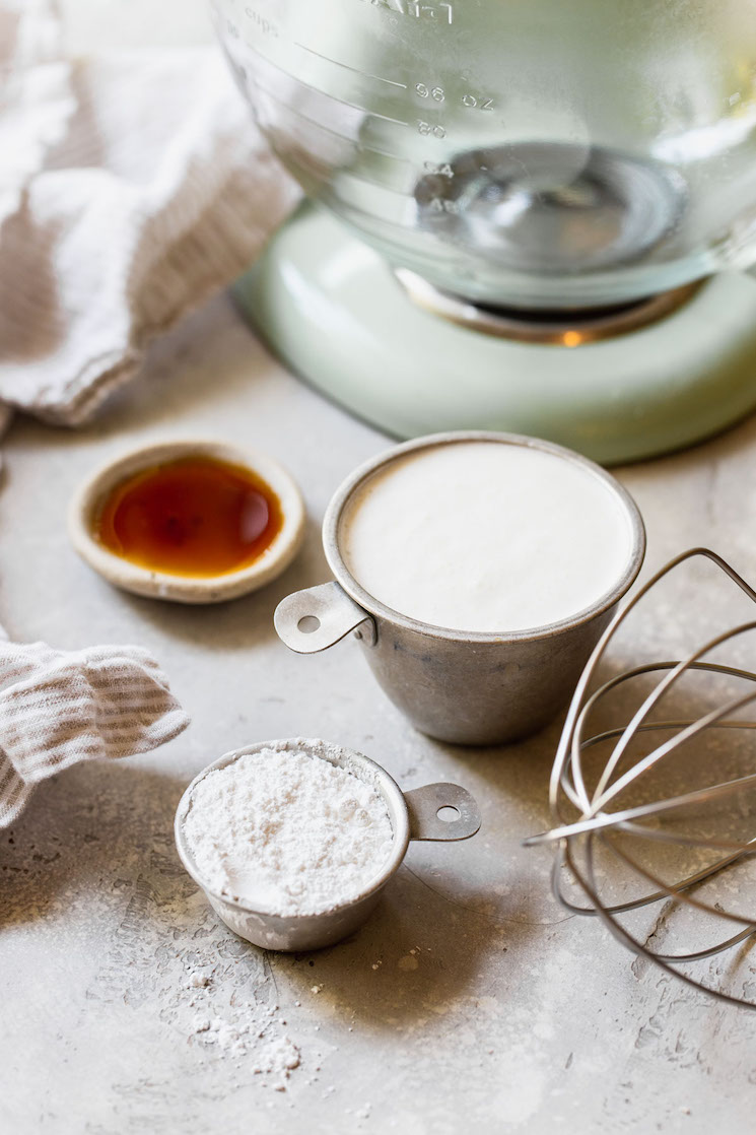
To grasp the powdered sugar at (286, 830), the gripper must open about 5 cm.
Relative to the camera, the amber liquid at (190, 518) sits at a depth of 53 cm.
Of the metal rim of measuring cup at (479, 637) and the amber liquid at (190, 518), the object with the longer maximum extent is the metal rim of measuring cup.
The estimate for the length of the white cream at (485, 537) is 8 cm.
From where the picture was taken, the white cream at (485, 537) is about 46 cm away.
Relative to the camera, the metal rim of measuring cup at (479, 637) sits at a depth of 43 cm.
